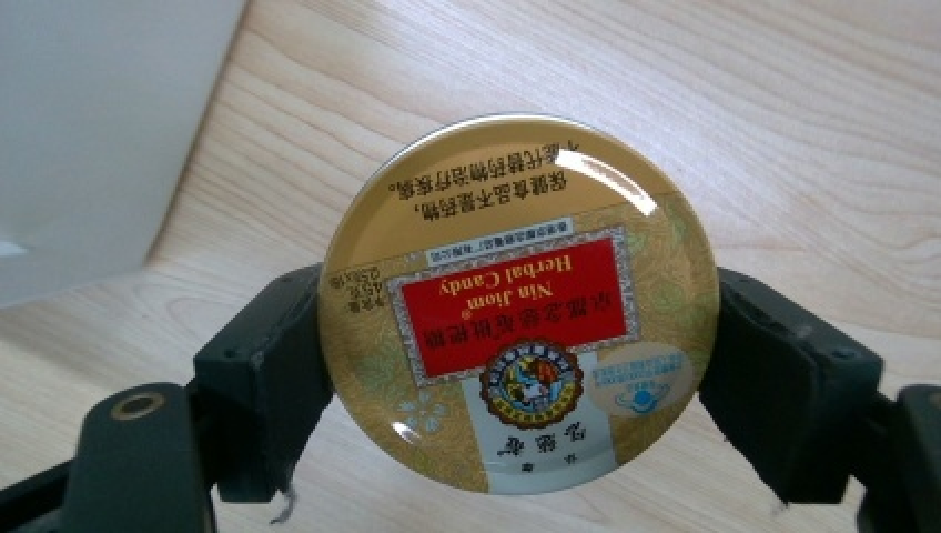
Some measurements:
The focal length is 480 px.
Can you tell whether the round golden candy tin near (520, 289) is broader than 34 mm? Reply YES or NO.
YES
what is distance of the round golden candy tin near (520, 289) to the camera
77 mm
